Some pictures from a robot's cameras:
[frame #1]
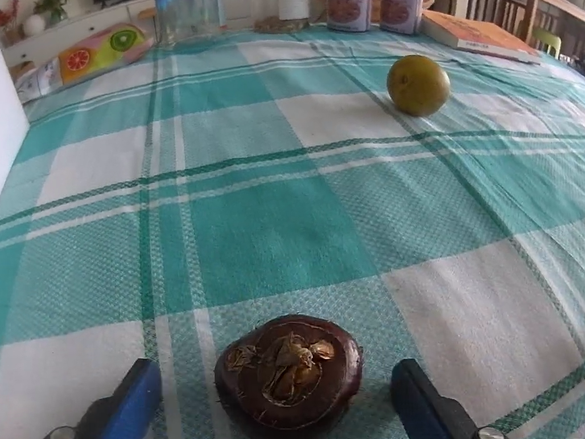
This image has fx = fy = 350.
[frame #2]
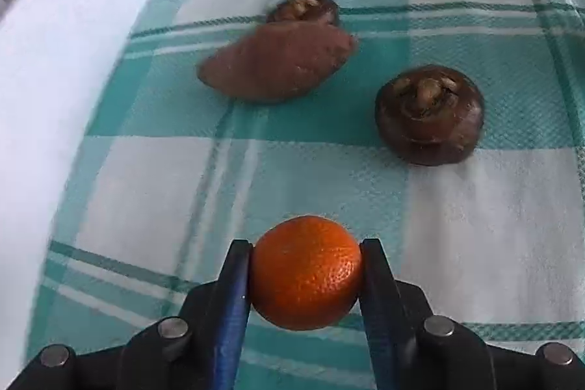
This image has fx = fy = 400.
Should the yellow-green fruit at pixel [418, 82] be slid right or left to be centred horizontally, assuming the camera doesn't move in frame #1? left
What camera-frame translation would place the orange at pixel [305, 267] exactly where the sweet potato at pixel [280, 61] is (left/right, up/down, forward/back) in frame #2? 1.1 cm left, 7.3 cm up and 7.6 cm forward
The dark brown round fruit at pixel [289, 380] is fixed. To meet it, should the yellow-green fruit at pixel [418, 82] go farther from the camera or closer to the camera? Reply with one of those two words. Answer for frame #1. closer
